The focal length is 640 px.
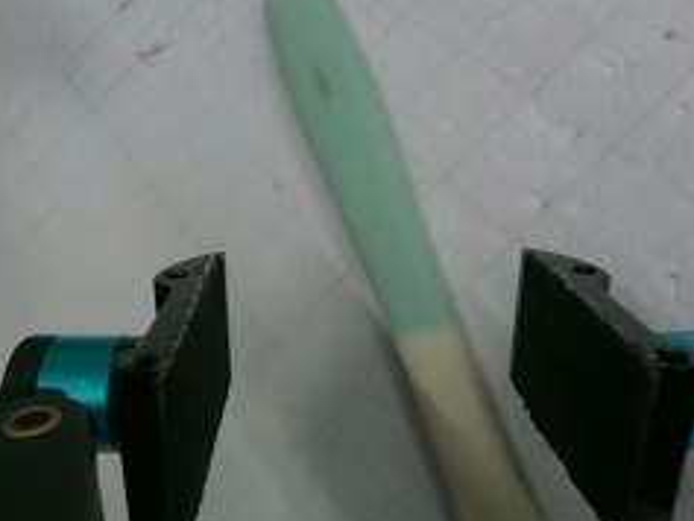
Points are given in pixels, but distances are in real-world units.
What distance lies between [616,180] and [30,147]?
0.522 ft

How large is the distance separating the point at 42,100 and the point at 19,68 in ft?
0.075

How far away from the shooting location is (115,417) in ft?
0.224

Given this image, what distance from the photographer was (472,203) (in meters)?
0.124

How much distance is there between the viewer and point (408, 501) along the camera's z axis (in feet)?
0.351

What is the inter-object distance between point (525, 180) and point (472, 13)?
0.143ft

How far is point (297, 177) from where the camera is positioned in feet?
0.466

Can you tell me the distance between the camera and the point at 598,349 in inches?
2.88

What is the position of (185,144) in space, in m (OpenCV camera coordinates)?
(-0.041, -0.029, 0.160)

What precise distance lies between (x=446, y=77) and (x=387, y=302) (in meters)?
0.052

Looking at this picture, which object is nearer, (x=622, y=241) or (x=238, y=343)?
(x=622, y=241)

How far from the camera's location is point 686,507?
3.65 inches

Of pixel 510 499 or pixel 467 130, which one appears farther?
pixel 467 130

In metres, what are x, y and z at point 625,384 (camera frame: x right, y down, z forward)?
(0.029, 0.013, 0.069)

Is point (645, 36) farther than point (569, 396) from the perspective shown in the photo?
Yes

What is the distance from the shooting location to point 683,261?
106 millimetres

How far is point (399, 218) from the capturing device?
0.403ft

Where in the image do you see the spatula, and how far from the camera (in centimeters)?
(376, 235), 12.4 centimeters
